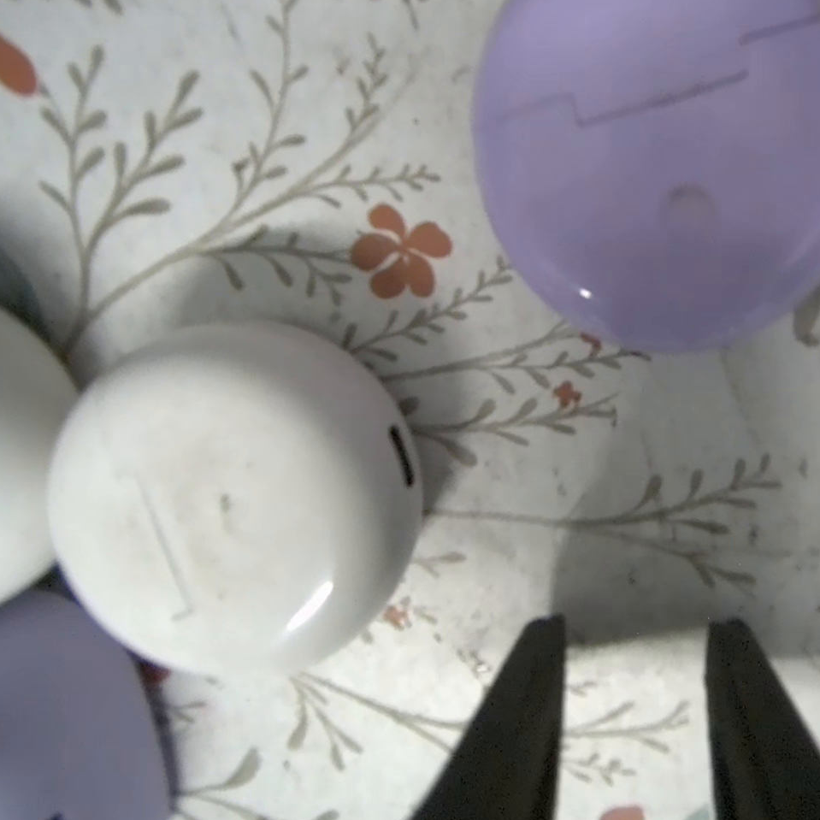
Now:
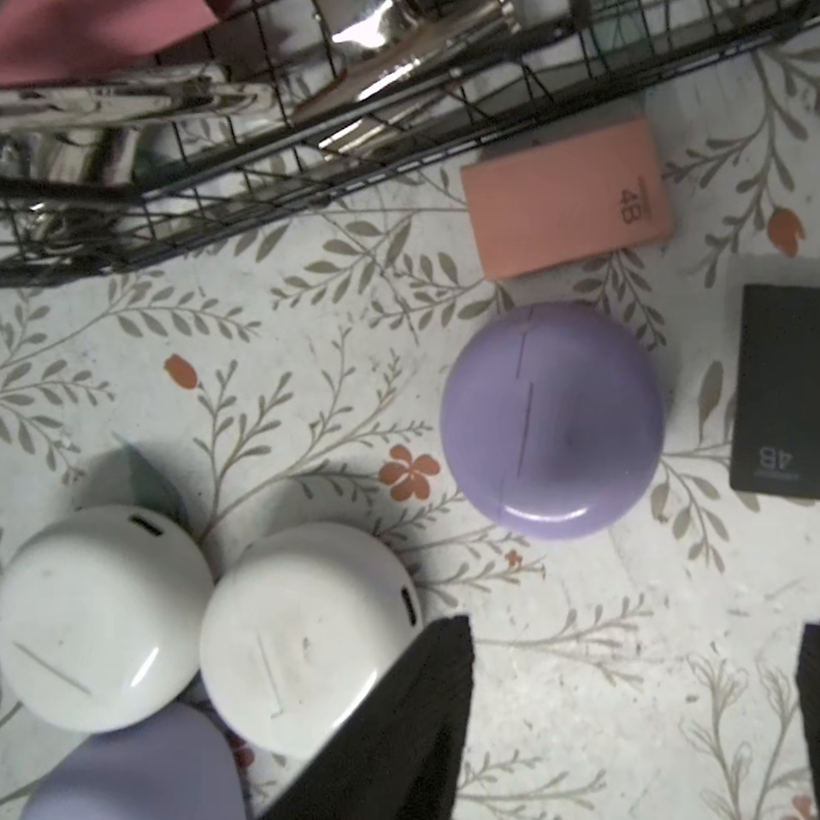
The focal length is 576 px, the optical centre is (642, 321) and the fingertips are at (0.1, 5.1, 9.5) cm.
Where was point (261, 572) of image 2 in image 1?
[146, 383]
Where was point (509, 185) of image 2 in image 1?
out of view
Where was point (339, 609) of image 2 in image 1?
[280, 449]
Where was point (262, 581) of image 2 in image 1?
[148, 397]
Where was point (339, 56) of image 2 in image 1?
out of view
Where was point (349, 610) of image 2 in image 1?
[298, 452]
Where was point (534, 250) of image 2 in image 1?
out of view
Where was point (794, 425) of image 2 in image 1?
out of view
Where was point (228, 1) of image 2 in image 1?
out of view
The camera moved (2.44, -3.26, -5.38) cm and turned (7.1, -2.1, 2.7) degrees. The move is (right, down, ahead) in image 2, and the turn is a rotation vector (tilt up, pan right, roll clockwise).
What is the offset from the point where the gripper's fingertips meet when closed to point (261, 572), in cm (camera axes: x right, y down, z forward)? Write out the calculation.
In image 1: (146, 383)
Lens distortion: small, but non-square pixels can throw off triangulation
Estimated depth ≈ 13.0 cm
Right of the camera ≈ -8.6 cm
Down from the camera ≈ 5.3 cm
From the fingertips = (right, down, depth) − fingertips = (-8.6, 5.3, 13.0) − (0.1, 5.1, 9.5) = (-8.7, 0.2, 3.5) cm
Is that point where the fingertips would close? no
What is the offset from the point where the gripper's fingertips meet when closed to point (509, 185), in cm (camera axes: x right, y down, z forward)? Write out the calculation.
In image 1: out of view, so can't triangulate
Estimated depth ≈ 12.7 cm
Right of the camera ≈ -2.9 cm
Down from the camera ≈ -2.8 cm
From the fingertips = (right, down, depth) − fingertips = (-2.9, -2.8, 12.7) − (0.1, 5.1, 9.5) = (-3.0, -7.9, 3.2) cm
Is that point where the fingertips would close? no
